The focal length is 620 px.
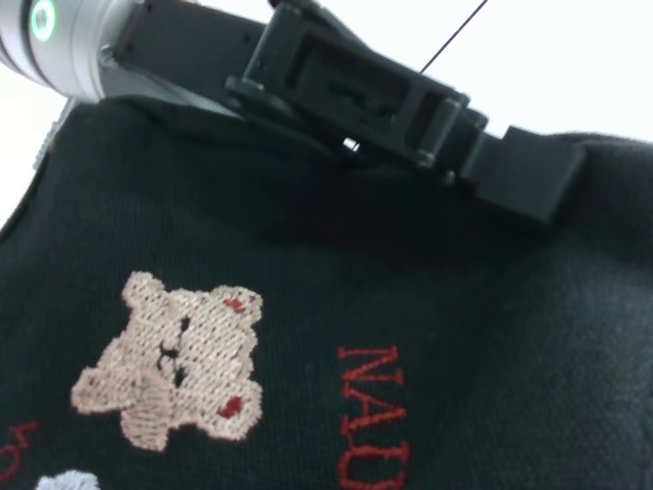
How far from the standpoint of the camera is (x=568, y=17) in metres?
0.815

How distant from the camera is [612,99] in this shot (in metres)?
0.708

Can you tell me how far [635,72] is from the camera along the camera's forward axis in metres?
0.716

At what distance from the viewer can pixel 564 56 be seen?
780mm

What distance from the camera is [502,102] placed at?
78.1cm

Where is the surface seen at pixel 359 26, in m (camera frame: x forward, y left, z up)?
(0.815, -0.034, 0.290)

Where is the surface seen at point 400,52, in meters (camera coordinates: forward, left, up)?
(0.858, -0.093, 0.268)

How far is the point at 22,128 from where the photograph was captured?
2.079 feet

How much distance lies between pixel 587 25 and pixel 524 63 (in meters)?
0.089

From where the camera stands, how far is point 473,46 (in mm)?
869

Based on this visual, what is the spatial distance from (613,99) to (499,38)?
0.209 meters

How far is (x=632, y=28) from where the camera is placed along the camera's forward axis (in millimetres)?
756

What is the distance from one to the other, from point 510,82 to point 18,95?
570 millimetres

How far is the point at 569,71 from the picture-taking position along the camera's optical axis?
761mm

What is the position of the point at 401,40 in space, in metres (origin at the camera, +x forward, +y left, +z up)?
(0.853, -0.093, 0.284)
